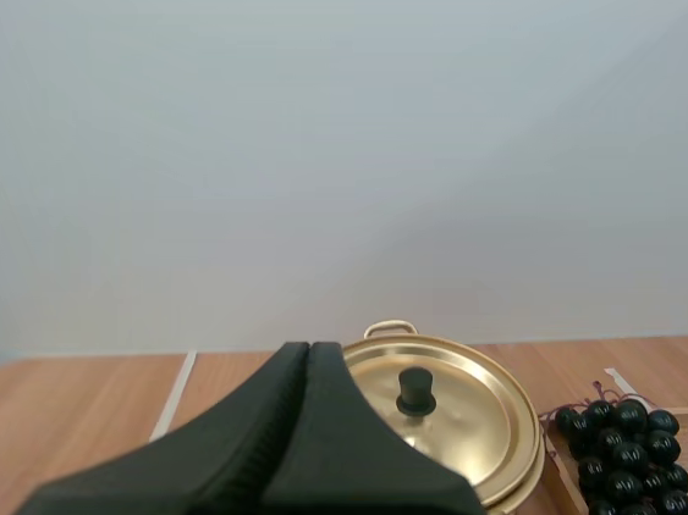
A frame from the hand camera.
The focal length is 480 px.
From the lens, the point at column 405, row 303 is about 52.2 cm away.
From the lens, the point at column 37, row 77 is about 41.6 cm away.
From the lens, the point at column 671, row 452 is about 31.1 cm away.
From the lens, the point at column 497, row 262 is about 50.7 cm away.
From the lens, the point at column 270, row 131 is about 44.4 cm away.
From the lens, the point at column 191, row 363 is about 52.0 cm away.
